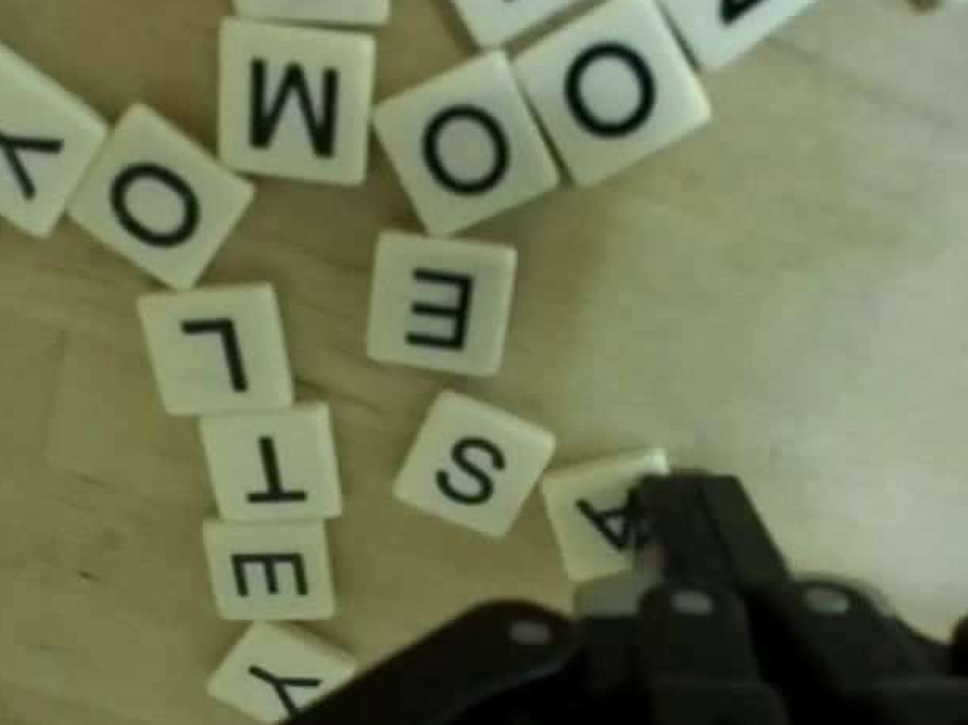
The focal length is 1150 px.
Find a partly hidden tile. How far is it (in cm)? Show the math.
Pixel: (457, 129)
Edge pixels: (434, 79), (496, 215)
Apparent span = sqrt((496 - 434)**2 + (215 - 79)**2) = 149 px
Real span ~ 1.9 cm
Depth = focal length * real span / apparent span = 1150 * 1.9 / 149 = 14.7 cm
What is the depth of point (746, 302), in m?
0.159
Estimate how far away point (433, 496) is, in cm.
17.4
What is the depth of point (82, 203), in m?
0.152
